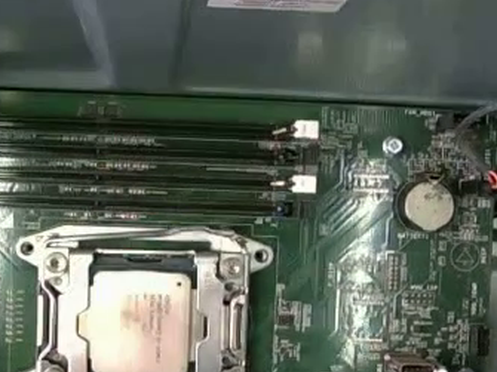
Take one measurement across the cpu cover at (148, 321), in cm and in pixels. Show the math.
Actual size ~ 8.3 cm
Opposite edges: (37, 319), (247, 324)
Size in pixels = sqrt((247 - 37)**2 + (324 - 319)**2) = 210 px
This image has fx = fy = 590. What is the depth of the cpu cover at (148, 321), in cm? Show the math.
Depth = focal length * actual size / size in pixels = 590 * 8.3 / 210 = 23.3 cm
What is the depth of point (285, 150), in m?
0.229
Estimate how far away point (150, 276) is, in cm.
22.9
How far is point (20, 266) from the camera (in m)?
0.236
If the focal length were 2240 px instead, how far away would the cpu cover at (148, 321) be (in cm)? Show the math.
Depth = focal length * actual size / size in pixels = 2240 * 8.3 / 210 = 88.5 cm
